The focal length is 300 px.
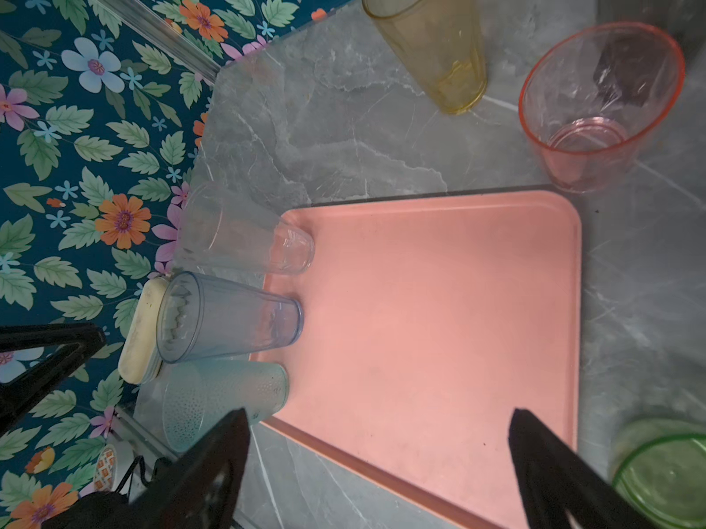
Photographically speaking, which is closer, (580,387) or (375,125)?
(580,387)

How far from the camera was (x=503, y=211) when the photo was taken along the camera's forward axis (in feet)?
0.903

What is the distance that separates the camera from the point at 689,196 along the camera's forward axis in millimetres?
202

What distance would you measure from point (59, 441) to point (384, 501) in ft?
2.231

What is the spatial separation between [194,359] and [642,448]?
329 mm

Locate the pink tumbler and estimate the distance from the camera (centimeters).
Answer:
(598, 105), 24.0 centimeters

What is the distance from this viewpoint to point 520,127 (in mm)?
282

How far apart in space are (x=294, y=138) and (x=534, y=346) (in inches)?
16.96

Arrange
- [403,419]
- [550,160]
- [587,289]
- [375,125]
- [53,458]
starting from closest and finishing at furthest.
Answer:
[550,160] → [587,289] → [403,419] → [375,125] → [53,458]

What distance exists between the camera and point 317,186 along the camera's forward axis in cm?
43.5

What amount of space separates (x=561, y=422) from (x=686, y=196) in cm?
18.2

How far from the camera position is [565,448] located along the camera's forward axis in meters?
0.075

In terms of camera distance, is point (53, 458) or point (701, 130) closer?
point (701, 130)

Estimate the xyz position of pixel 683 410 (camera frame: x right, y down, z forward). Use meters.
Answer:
(0.220, 0.091, 0.187)

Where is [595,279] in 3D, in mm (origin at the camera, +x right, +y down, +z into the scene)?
(194, 11, 226)

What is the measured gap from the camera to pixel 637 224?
0.217 metres

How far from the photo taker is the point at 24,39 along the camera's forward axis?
1.697 feet

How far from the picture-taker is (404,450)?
0.290 m
